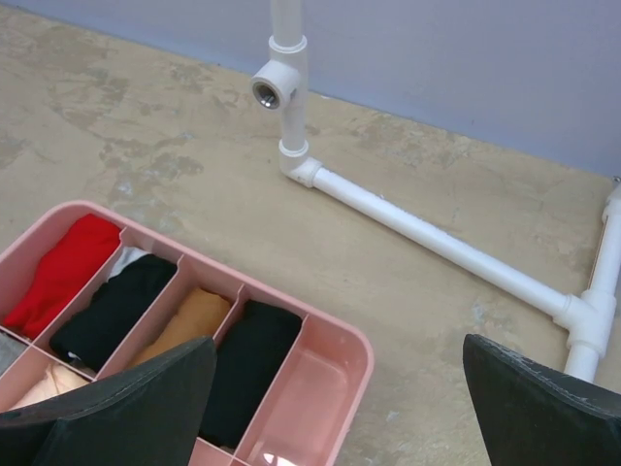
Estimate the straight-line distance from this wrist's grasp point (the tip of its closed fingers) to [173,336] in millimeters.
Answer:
243

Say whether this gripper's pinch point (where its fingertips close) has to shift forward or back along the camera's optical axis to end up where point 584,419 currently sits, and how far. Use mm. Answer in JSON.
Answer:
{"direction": "back", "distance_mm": 76}

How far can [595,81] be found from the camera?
1.490 ft

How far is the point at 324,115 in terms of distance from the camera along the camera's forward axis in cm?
57.8

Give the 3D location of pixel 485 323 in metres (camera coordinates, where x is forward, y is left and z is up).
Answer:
(0.419, -0.181, -0.094)

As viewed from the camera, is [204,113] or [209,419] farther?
[204,113]

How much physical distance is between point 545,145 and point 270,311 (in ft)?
1.43

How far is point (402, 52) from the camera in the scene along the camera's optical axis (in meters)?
0.52

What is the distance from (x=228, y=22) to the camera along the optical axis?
58.5 cm

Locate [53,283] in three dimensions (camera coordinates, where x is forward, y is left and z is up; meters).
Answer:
(0.364, 0.212, -0.042)

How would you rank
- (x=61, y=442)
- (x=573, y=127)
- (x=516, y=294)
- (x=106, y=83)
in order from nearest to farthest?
(x=61, y=442), (x=516, y=294), (x=573, y=127), (x=106, y=83)

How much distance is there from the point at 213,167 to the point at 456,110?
0.33 m

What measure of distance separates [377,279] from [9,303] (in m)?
0.33

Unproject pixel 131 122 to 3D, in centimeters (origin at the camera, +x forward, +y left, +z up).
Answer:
(55.8, 22.8, 14.1)

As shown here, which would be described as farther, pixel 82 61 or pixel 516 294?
pixel 82 61

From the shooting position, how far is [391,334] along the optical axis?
1.352ft

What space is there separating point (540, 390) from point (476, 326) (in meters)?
0.36

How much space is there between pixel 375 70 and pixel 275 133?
0.16 metres

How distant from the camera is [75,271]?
36.9cm

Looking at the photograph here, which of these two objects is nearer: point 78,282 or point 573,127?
point 78,282

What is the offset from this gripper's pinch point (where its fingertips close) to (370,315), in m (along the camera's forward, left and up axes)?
(0.277, -0.051, -0.045)

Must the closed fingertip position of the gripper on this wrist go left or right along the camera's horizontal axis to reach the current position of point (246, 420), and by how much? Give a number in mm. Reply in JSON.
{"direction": "left", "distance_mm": 55}

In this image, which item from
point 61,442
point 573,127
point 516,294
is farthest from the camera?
point 573,127

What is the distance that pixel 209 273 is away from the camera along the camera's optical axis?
367 mm

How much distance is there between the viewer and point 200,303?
37.0cm

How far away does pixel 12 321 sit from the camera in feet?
1.16

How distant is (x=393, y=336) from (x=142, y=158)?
1.188 feet
